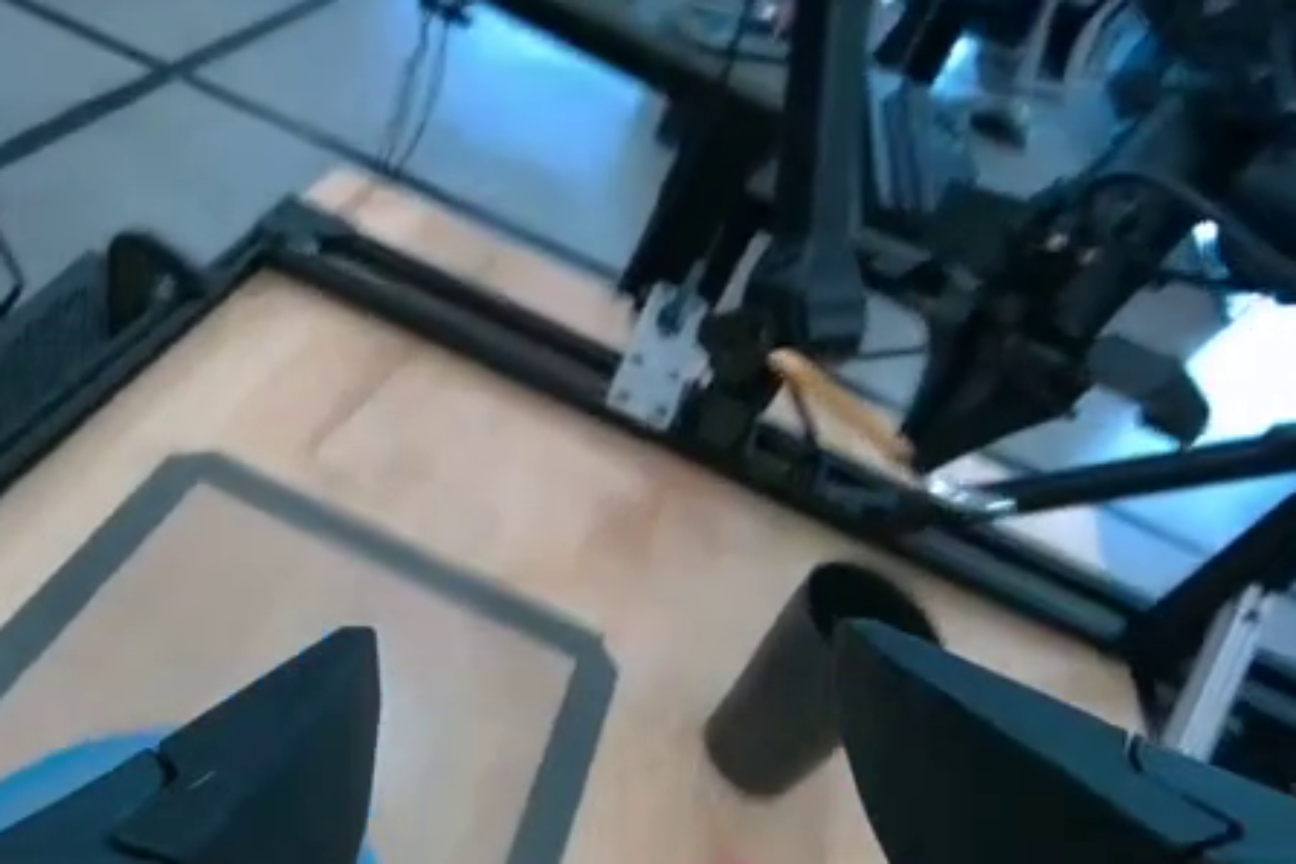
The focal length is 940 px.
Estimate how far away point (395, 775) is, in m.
0.465
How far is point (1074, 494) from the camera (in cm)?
62.8
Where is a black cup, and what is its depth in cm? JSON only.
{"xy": [775, 726], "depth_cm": 48.0}
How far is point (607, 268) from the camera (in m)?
2.580
